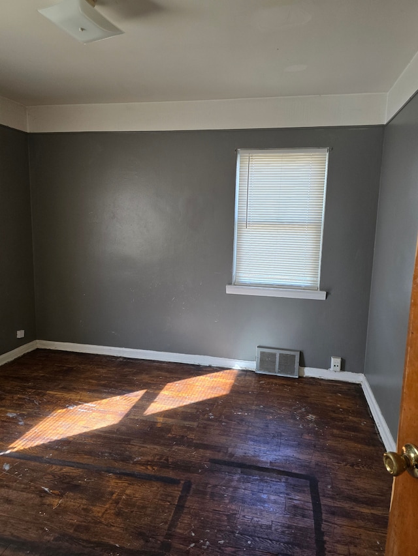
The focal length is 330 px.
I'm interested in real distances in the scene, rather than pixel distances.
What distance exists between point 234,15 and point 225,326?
2533 millimetres

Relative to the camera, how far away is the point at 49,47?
7.20 ft

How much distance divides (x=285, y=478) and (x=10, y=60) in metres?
3.38

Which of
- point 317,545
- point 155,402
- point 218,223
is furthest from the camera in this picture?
point 218,223

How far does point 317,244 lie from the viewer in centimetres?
317

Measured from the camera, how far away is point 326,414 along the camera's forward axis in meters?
2.66

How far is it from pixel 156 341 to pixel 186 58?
2611mm

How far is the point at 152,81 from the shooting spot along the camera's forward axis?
2.72 meters

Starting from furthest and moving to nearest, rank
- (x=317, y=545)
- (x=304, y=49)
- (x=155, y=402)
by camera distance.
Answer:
(x=155, y=402) → (x=304, y=49) → (x=317, y=545)

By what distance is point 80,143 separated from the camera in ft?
11.4

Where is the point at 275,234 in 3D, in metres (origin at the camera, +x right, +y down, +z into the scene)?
(0.64, -0.42, 3.23)

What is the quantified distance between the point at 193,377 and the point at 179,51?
2.69m

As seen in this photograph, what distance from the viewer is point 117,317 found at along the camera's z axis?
12.0 feet

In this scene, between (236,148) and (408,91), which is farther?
(236,148)

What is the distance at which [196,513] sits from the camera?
172 centimetres

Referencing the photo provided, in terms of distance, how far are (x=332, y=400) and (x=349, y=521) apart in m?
1.24

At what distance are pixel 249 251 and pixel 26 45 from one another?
2.33 m

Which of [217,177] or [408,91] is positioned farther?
[217,177]

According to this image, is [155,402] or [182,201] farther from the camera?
[182,201]

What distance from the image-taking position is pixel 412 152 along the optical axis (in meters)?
2.17

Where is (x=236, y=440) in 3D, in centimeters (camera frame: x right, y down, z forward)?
(19, 113, 231)

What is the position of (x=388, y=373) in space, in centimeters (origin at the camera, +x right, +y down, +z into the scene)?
(127, 68, 236)

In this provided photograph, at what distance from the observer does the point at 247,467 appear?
6.75 feet
